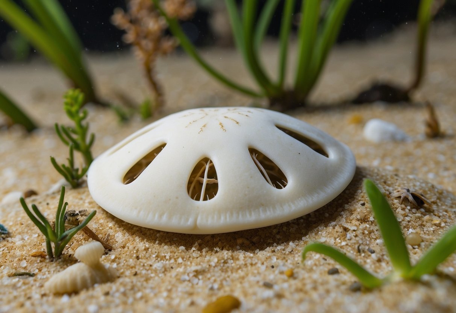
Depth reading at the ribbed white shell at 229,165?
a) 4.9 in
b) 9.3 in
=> a
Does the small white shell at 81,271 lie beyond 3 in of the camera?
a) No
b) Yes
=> b
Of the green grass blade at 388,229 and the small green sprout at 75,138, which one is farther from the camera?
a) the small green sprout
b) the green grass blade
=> a
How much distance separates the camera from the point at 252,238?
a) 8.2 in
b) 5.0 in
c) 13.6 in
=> b
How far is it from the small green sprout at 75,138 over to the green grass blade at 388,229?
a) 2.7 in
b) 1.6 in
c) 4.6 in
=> c
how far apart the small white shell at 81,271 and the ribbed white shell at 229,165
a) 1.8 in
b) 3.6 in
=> a
